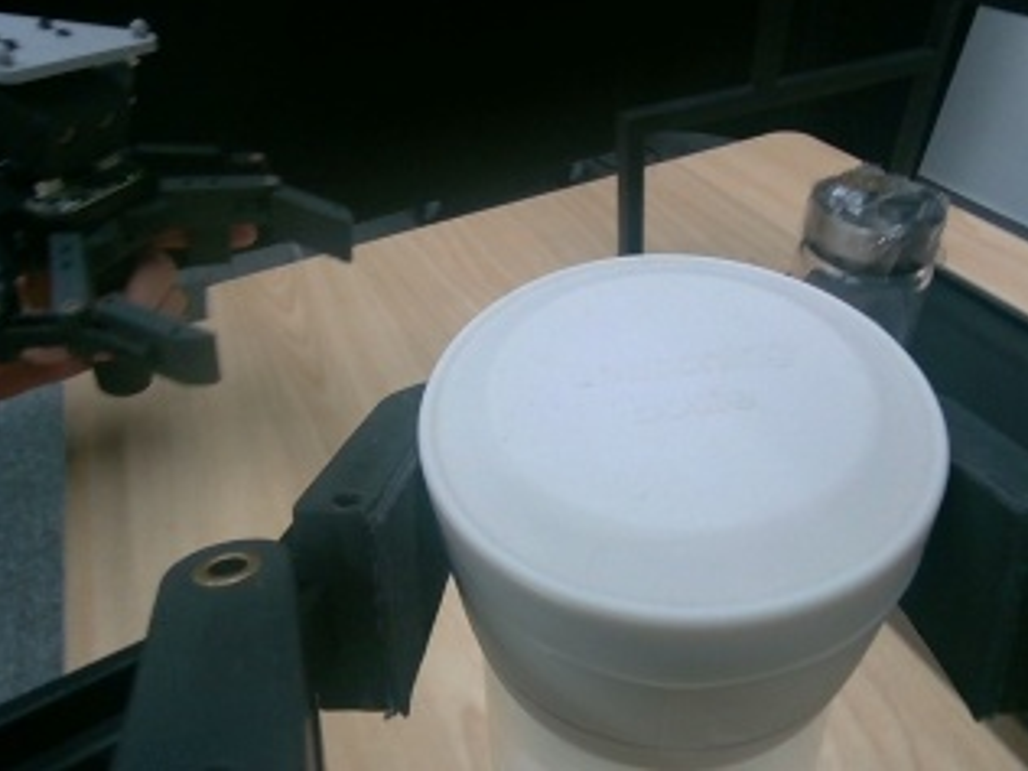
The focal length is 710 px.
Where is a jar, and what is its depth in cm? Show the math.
Location: (684, 414)
Endpoints: (437, 512), (935, 512)
Apparent size = 935 - 437 = 498 px
Physical size ~ 4.8 cm
Distance from the camera = focal length * physical size / apparent size = 710 * 4.8 / 498 = 6.8 cm
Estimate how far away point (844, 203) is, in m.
0.323
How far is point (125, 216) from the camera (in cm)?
28.2
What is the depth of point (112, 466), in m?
0.393
